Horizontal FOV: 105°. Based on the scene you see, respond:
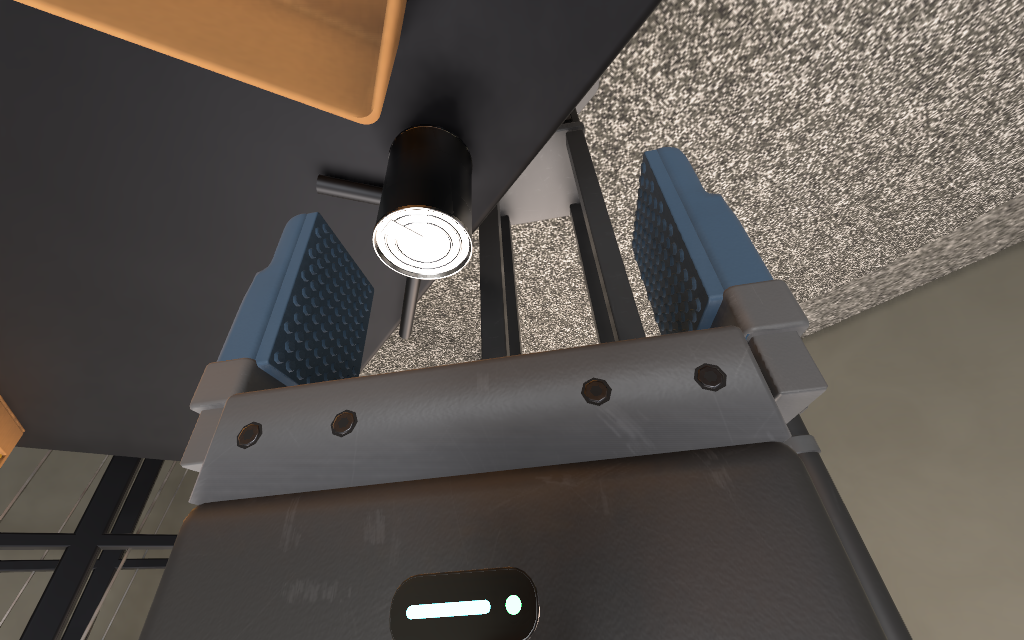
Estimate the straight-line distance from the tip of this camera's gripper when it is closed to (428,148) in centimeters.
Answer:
19.5

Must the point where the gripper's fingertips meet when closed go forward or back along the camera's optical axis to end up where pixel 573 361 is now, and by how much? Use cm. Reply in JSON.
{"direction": "back", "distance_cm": 6.1}

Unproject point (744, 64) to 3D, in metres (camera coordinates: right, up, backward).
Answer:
(0.568, 0.624, -0.960)

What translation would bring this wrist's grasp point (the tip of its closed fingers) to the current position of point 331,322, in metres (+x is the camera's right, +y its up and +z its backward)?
(-0.045, -0.030, 0.013)

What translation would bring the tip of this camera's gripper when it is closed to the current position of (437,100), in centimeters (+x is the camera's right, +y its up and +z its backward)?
(-4.8, 13.4, -16.4)

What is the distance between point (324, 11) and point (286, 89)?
84mm

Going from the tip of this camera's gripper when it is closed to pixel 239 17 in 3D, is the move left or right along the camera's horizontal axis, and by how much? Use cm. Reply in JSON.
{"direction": "left", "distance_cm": 13.8}

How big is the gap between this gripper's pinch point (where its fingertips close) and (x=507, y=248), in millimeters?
543

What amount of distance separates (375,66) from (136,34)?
109 mm

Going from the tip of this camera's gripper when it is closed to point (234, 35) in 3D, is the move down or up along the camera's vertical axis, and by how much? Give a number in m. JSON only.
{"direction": "up", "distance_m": 0.116}

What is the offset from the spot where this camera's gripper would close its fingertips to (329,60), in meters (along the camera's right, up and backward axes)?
(-0.096, 0.118, -0.095)

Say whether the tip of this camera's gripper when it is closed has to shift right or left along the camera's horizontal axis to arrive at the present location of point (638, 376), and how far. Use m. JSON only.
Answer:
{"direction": "right", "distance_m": 0.028}

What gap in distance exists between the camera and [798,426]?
397mm

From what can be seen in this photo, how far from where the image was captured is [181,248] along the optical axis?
0.393m

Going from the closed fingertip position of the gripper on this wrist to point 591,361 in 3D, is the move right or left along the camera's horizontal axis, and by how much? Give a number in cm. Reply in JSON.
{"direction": "right", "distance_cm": 2.1}

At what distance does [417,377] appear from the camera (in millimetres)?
70

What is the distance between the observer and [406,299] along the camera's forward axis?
18.10 inches

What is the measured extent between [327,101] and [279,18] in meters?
0.072

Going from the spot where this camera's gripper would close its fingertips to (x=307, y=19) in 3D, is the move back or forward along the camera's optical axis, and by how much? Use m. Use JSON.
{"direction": "forward", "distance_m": 0.107}

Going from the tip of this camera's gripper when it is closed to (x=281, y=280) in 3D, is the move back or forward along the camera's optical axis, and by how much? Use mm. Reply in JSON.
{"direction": "back", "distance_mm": 27}
